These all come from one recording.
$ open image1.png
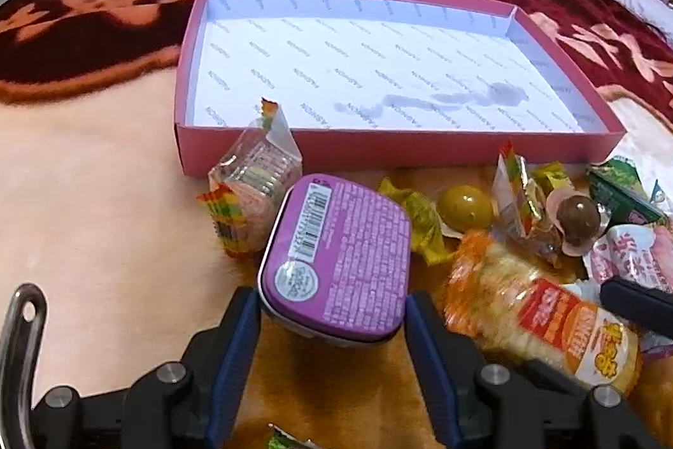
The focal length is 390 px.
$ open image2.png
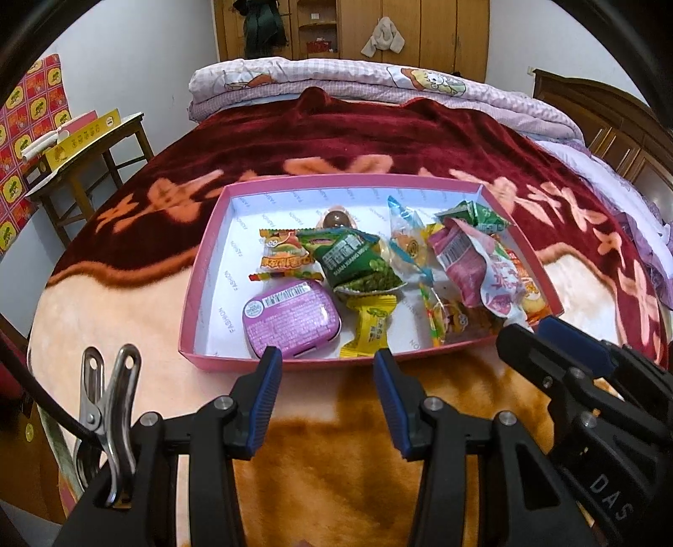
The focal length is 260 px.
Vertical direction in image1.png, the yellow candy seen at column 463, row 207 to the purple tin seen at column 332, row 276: down.
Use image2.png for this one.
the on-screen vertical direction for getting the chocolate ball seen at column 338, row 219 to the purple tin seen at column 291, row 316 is down
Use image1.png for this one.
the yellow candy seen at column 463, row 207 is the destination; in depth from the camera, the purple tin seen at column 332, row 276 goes farther
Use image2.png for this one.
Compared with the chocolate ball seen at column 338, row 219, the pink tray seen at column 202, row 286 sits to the left in the photo.
